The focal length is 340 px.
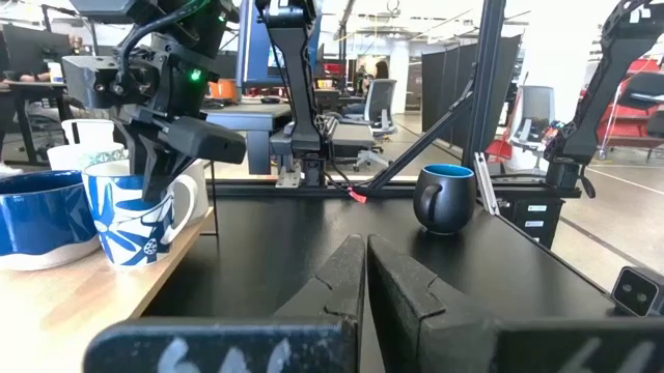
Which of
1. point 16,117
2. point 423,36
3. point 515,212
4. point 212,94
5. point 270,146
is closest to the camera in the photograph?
point 515,212

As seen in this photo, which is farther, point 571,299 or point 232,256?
point 232,256

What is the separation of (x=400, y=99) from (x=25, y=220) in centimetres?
468.2

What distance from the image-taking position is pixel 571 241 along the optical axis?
254.0 centimetres

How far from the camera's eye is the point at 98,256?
387 millimetres

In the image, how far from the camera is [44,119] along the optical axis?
358.1 centimetres

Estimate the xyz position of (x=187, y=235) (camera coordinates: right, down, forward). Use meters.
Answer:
(-0.197, 0.061, 0.447)

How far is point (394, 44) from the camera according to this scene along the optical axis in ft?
14.709

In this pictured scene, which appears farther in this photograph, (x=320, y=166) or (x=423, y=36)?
(x=423, y=36)

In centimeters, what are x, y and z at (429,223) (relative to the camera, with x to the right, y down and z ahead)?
(16.1, 5.7, 57.5)

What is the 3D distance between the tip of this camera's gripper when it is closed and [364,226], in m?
0.511

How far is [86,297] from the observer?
317mm

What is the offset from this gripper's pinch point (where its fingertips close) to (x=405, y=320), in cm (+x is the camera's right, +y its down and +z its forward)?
(0.4, 0.7, -4.3)

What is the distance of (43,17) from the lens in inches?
153.09

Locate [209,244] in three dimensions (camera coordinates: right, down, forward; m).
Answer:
(-0.203, 0.088, 0.540)

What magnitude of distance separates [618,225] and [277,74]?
3.112 metres

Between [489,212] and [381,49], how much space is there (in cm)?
429.9

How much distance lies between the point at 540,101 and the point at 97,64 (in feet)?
14.256

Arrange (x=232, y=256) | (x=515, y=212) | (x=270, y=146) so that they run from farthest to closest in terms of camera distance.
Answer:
(x=270, y=146) > (x=515, y=212) > (x=232, y=256)

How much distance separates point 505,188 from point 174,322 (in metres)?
0.797

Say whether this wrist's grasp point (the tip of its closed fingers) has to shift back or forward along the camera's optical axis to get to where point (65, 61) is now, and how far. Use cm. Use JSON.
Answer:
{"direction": "forward", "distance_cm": 14.6}

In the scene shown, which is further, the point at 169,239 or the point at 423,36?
the point at 423,36

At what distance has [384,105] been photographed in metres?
3.687

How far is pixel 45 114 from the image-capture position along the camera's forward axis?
3.584 meters

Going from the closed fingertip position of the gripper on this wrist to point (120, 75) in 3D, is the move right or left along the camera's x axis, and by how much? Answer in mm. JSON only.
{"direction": "left", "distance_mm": 179}

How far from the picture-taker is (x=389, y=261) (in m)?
0.083

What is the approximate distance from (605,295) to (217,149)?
501 millimetres
